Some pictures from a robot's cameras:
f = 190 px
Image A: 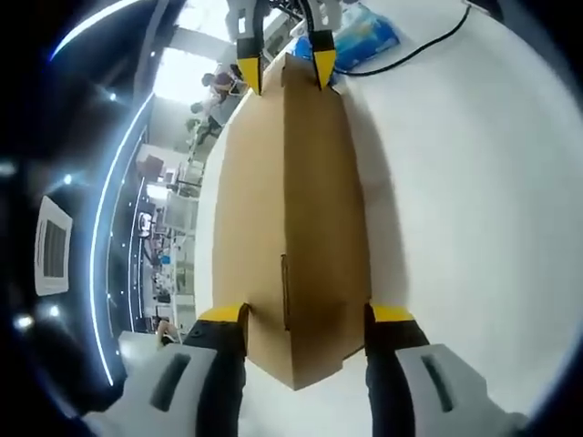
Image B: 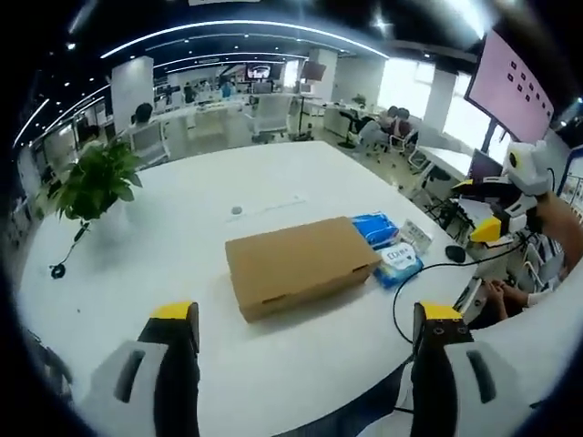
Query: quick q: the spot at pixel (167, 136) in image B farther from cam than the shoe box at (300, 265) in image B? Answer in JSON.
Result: {"result": true}
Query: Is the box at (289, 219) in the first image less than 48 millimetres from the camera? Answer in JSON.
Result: {"result": false}
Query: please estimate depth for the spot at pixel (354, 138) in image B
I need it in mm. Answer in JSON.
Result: {"result_mm": 3428}
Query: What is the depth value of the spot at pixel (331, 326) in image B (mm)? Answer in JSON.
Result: {"result_mm": 353}
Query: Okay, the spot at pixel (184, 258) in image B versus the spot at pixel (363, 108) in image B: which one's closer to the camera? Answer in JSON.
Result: {"result": "spot at pixel (184, 258) in image B"}
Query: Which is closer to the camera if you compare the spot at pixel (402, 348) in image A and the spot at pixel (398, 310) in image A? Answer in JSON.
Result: {"result": "spot at pixel (402, 348) in image A"}
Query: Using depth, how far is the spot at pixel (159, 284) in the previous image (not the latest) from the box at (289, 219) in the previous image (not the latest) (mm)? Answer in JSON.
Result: {"result_mm": 5638}
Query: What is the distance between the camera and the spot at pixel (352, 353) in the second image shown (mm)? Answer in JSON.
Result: {"result_mm": 306}
